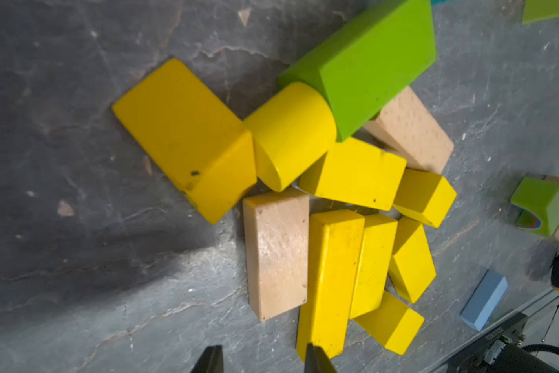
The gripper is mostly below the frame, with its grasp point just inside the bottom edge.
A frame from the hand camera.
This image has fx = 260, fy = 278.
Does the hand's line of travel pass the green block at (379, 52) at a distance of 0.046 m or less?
no

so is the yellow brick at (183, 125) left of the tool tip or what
yes

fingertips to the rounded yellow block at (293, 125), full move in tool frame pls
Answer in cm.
right 1.2 cm, then up 7.1 cm, then forward 3.7 cm

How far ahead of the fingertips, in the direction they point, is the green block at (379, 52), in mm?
~52 mm

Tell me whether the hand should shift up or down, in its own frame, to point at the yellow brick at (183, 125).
up

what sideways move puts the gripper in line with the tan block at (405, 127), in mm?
right 77 mm

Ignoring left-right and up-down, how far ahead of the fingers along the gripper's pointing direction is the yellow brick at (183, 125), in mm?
~26 mm

